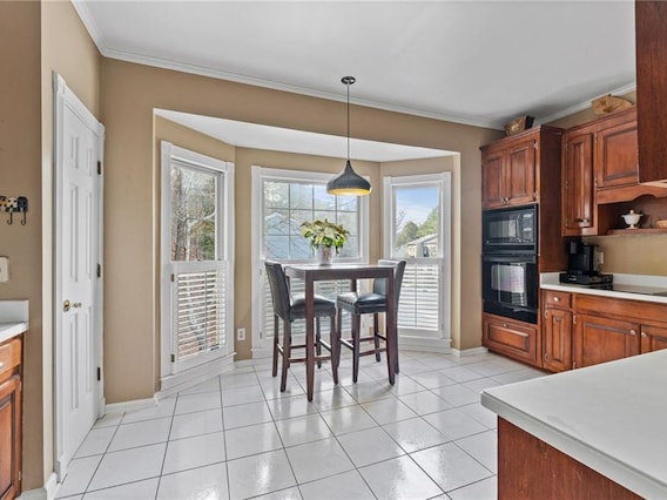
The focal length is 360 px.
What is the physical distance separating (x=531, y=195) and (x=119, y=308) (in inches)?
145

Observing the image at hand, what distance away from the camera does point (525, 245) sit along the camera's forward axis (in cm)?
350

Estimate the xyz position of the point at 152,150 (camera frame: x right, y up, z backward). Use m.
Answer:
(-1.35, 0.74, -2.72)

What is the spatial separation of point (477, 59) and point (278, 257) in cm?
259

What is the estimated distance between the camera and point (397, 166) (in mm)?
4311

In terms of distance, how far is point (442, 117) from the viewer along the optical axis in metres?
3.82

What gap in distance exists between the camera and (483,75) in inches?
115

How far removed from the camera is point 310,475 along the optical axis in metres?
1.95

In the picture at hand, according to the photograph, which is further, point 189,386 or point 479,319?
point 479,319

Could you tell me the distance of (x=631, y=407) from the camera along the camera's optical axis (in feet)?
2.54

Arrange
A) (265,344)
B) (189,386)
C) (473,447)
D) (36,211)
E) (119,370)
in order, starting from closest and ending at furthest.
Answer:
(36,211), (473,447), (119,370), (189,386), (265,344)

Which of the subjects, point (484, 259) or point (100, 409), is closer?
point (100, 409)

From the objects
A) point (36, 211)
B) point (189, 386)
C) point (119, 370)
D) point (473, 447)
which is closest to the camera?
point (36, 211)

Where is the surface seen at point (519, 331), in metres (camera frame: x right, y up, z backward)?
(1.91, -0.84, -3.64)

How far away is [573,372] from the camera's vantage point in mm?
1011

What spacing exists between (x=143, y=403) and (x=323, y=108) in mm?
2843

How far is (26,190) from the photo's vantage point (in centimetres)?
177

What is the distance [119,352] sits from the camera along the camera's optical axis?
2.65 meters

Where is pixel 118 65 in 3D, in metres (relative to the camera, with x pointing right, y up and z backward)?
(-1.55, 1.34, -2.64)

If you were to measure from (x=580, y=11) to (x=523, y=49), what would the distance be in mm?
447

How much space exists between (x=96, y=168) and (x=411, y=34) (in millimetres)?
2308

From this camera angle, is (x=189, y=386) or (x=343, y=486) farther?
(x=189, y=386)

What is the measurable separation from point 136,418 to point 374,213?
3067 mm
